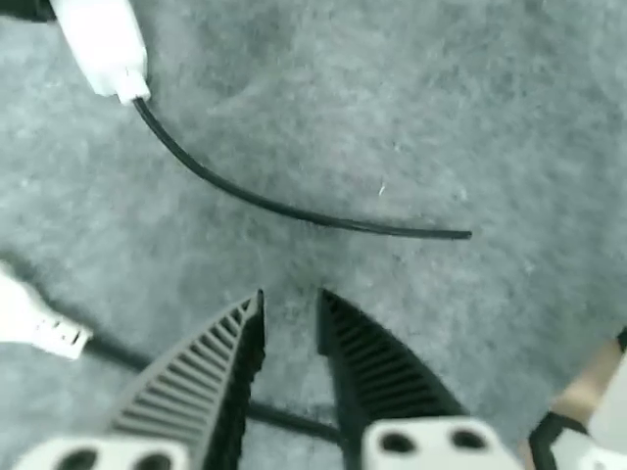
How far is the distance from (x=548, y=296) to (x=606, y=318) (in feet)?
0.084

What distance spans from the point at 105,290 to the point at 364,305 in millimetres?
91

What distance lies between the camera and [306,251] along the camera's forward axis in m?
0.162

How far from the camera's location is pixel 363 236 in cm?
16.5

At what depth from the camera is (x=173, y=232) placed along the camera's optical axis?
0.157 meters

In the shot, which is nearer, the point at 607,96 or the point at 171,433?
the point at 171,433

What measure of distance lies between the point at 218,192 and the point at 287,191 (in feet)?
0.082

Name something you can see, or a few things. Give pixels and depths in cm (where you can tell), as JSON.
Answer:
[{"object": "white two-prong plug", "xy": [34, 323], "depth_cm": 14.7}, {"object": "black cable", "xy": [294, 211]}, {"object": "black cord", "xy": [283, 421]}]

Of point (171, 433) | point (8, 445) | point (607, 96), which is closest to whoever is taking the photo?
point (171, 433)

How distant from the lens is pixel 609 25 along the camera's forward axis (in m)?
0.190

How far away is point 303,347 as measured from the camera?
157 mm

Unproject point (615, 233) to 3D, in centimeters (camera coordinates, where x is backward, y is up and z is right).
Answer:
(-17.7, 0.1, 12.1)

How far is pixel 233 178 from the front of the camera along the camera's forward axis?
0.162 metres

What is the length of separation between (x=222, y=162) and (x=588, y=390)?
162 millimetres

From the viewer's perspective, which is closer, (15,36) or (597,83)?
(15,36)

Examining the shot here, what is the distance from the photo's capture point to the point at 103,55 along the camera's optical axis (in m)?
0.147

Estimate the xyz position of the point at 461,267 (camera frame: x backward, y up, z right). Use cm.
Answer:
(-16.8, -1.2, 5.7)

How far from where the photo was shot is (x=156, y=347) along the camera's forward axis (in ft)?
0.497
